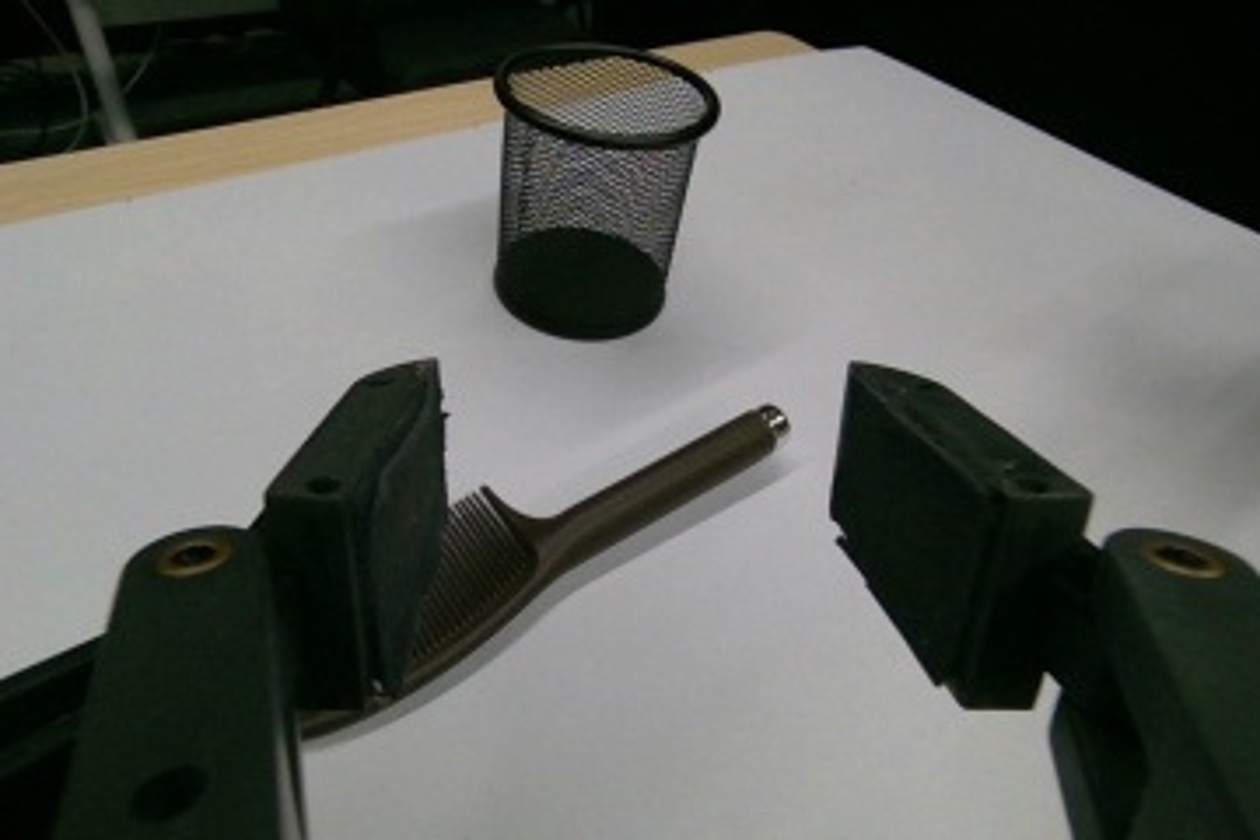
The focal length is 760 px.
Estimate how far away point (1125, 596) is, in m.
0.065
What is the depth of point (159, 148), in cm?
44.3
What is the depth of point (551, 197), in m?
0.295
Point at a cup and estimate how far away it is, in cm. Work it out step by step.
Location: (614, 110)
Edges: (607, 47), (607, 337)
Size in the image = 337 - 47 = 290 px
Physical size ≈ 12.5 cm
Distance from the camera = focal length * physical size / size in the image = 760 * 12.5 / 290 = 32.8 cm
